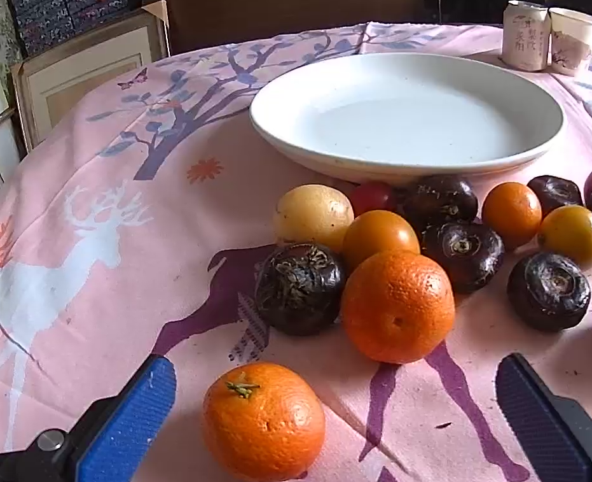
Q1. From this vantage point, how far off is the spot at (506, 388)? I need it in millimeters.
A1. 99 millimeters

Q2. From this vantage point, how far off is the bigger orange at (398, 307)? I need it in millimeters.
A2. 139 millimeters

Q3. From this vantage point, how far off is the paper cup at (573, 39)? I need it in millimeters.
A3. 352 millimeters

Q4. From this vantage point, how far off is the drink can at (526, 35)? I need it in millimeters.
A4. 380 millimeters

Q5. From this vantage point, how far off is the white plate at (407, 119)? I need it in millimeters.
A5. 316 millimeters

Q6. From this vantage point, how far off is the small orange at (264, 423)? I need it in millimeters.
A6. 116 millimeters

